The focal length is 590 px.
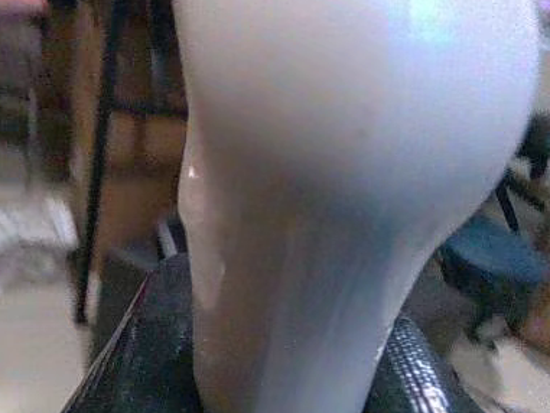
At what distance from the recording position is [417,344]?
2.90 inches

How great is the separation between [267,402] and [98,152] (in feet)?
3.144

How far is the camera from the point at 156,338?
69 millimetres

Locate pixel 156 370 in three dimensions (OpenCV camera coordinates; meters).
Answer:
(-0.013, 0.019, 0.065)

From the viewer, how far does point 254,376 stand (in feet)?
0.186

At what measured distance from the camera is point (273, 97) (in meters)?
0.048

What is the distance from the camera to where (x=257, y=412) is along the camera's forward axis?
0.192ft

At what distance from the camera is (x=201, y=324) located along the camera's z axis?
0.197 ft

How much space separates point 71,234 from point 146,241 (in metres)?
0.374

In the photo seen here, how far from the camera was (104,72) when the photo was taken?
0.915 meters

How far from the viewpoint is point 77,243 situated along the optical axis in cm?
119.5

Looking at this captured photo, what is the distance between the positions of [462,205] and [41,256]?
1.231 meters

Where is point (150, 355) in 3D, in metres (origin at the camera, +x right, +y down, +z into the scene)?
(-0.015, 0.018, 0.067)

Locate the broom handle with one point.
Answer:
(319, 188)
